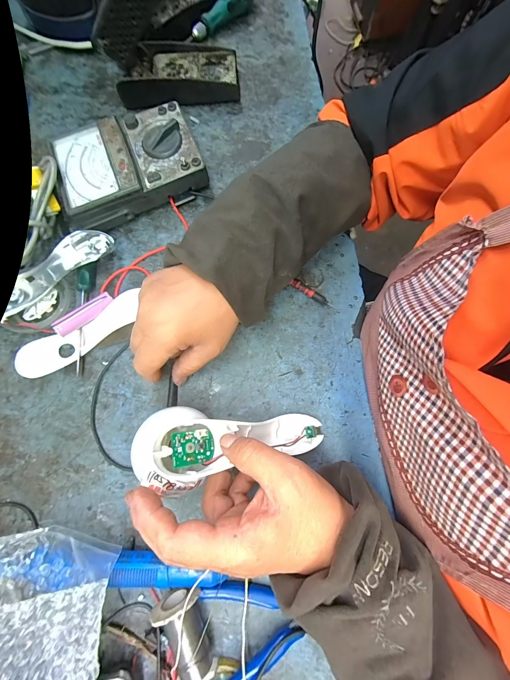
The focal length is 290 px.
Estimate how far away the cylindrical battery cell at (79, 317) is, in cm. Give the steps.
Endpoints: (55, 333), (112, 297)
Real size ≈ 7.4 cm
Apparent size = √((112 - 55)² + (333 - 297)²) = 67 px
Distance from the camera = focal length × real size / apparent size = 290 × 7.4 / 67 = 32.0 cm
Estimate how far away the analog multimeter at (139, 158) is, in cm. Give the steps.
Endpoints: (57, 195), (193, 137)
Real size ≈ 18.2 cm
Apparent size = √((193 - 57)² + (195 - 137)²) = 148 px
Distance from the camera = focal length × real size / apparent size = 290 × 18.2 / 148 = 35.7 cm
